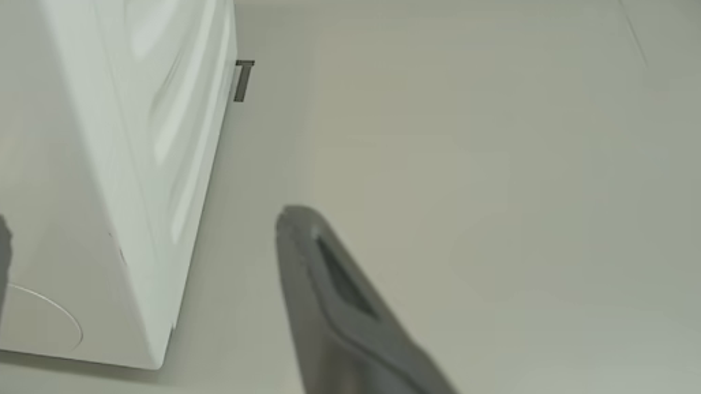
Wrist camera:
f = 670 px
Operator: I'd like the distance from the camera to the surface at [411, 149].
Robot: About 74.5 centimetres.
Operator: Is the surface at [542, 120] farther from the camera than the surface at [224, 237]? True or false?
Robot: True.
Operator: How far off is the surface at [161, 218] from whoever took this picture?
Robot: About 49.4 centimetres.
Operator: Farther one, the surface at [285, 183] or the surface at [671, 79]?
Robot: The surface at [671, 79].
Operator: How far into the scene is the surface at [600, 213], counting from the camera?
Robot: About 70.3 centimetres.
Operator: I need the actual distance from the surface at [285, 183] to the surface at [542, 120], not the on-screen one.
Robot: About 27.7 centimetres.
